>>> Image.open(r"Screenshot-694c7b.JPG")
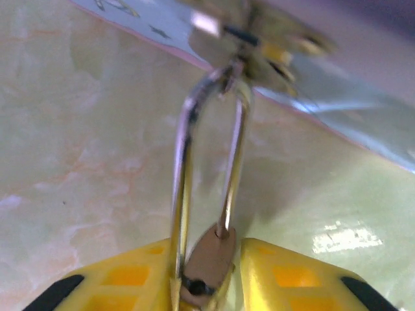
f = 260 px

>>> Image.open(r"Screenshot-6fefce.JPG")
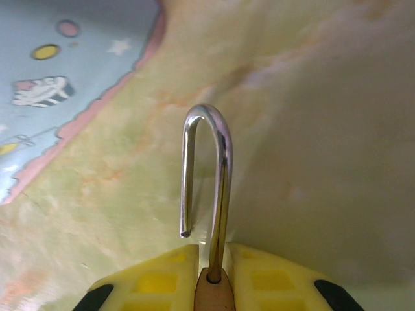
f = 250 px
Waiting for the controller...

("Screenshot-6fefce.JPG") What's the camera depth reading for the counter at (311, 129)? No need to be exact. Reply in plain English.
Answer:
I'd estimate 7 centimeters.
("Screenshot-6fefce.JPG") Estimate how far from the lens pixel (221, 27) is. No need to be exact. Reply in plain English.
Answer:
Roughly 8 centimeters.
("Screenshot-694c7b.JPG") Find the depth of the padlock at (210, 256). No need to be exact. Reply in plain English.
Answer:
I'd say 8 centimeters.
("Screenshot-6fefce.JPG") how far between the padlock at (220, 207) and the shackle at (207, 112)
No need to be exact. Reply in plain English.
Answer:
About 3 centimeters apart.
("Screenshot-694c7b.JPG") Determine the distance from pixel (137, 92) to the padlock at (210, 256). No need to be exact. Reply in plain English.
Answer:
Straight line: 7 centimeters.
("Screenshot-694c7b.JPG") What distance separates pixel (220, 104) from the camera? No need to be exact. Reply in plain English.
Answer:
The depth is 9 centimeters.
